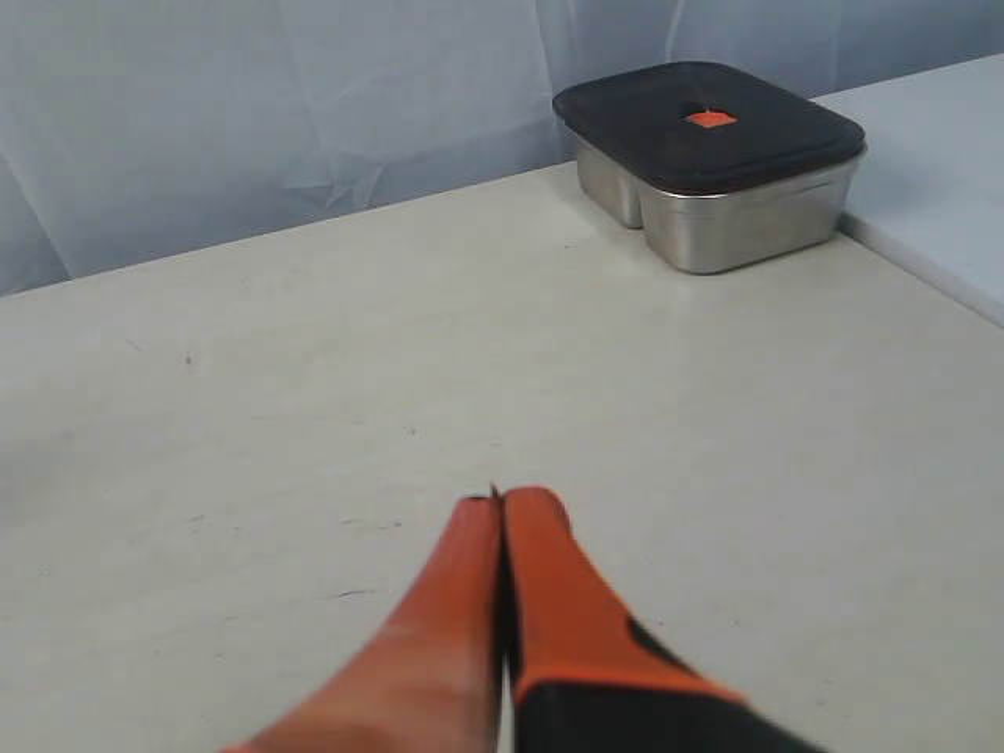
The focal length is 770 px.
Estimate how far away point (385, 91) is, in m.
0.66
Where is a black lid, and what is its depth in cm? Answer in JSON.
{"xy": [769, 134], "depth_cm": 49.9}
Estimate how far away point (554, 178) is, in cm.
66.1
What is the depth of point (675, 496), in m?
0.35
